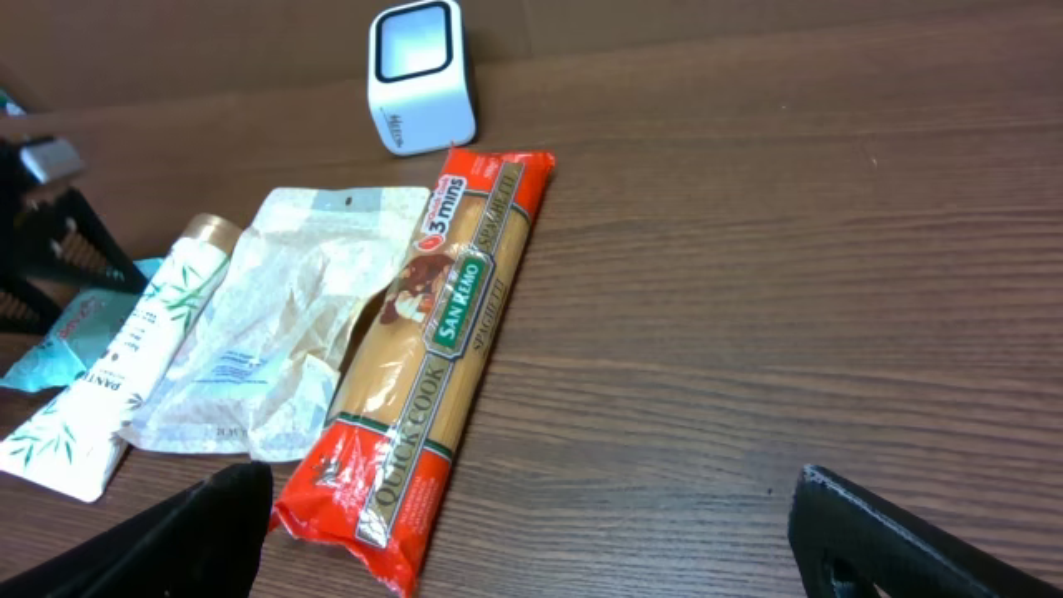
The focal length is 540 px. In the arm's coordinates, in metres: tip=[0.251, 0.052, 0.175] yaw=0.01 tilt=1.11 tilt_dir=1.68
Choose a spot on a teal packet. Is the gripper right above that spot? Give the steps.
Teal packet: pixel (68, 351)
Going straight down, the gripper lands: below the image
Gap right in the image ~ -0.368 m
Gap up in the image ~ 0.174 m
Image right, in the arm's axes = (cos(yaw), sin(yaw)) = (cos(0.01), sin(0.01)) = (1.000, 0.010)
Image up, in the arm's axes = (-sin(yaw), cos(yaw)) = (-0.010, 1.000)
Move = gap right * image right + gap up * image up = -0.368 * (1.000, 0.010) + 0.174 * (-0.010, 1.000) = (-0.370, 0.170) m
Goal = tip + move = (0.251, 0.052) + (-0.370, 0.170) = (-0.119, 0.222) m
Length of the move = sqrt((-0.370)**2 + 0.170**2) = 0.407 m
Lined up (within 0.02 m)? 0.407 >= 0.02, so no
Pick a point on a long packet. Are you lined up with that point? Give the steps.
Long packet: pixel (362, 490)
Going straight down, the gripper lands: below the image
Gap right in the image ~ -0.113 m
Gap up in the image ~ 0.058 m
Image right, in the arm's axes = (cos(yaw), sin(yaw)) = (cos(0.01), sin(0.01)) = (1.000, 0.010)
Image up, in the arm's axes = (-sin(yaw), cos(yaw)) = (-0.010, 1.000)
Move = gap right * image right + gap up * image up = -0.113 * (1.000, 0.010) + 0.058 * (-0.010, 1.000) = (-0.114, 0.057) m
Goal = tip + move = (0.251, 0.052) + (-0.114, 0.057) = (0.137, 0.109) m
Length of the move = sqrt((-0.114)**2 + 0.057**2) = 0.127 m
Lined up (within 0.02 m)? 0.127 >= 0.02, so no
